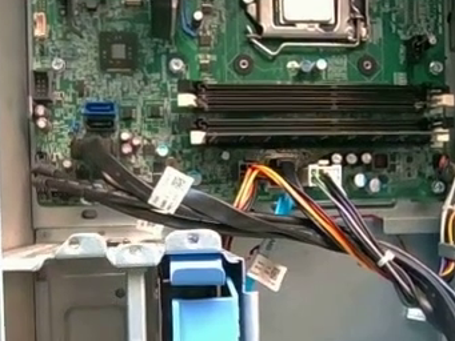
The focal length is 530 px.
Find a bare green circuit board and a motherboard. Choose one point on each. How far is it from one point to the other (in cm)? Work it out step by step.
Bare green circuit board: pixel (95, 49), depth ~ 29.6 cm
Motherboard: pixel (216, 36), depth ~ 30.3 cm
Gap in the image plane ~ 6.9 cm
Depth gap = 30.3 - 29.6 = 0.7 cm
Straight-line distance = sqrt(gap in the image plane**2 + depth gap**2) = sqrt(6.9**2 + 0.7**2) = 6.9 cm
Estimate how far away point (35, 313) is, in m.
0.307
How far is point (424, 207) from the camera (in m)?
0.326
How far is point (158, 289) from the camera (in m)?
0.167
